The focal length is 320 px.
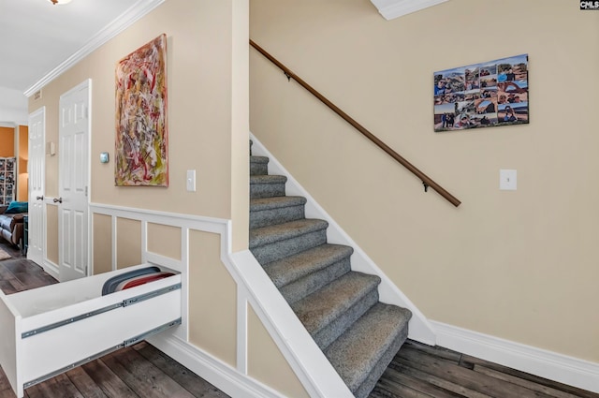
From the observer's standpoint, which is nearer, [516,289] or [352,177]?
[516,289]

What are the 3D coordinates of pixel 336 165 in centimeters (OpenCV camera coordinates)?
(31, -28, 262)

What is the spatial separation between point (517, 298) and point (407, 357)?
749mm

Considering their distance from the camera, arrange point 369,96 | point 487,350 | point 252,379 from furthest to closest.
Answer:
point 369,96, point 487,350, point 252,379

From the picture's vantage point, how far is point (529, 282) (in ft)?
6.14

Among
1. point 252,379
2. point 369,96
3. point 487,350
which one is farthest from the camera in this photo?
point 369,96

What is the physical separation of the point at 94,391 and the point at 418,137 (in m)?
2.50

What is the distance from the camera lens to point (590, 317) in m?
1.72

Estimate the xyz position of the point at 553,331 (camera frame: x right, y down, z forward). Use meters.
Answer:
(1.45, 0.75, 1.81)

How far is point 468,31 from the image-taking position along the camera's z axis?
200 centimetres

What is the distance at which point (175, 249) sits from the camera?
2.06 metres

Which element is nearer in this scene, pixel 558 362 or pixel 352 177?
pixel 558 362

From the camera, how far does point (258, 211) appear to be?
7.61 feet

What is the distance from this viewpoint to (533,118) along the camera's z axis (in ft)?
5.98

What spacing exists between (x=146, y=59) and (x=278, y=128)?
1216mm

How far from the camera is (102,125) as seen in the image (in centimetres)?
279

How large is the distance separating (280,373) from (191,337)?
2.39ft

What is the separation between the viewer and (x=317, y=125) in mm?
2732

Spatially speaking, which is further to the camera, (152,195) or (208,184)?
(152,195)

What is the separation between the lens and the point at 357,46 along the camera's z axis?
8.20ft

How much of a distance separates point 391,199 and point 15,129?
9.92m

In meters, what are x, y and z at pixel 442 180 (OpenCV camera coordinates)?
(0.96, -0.13, 2.14)

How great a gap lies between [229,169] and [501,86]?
65.8 inches
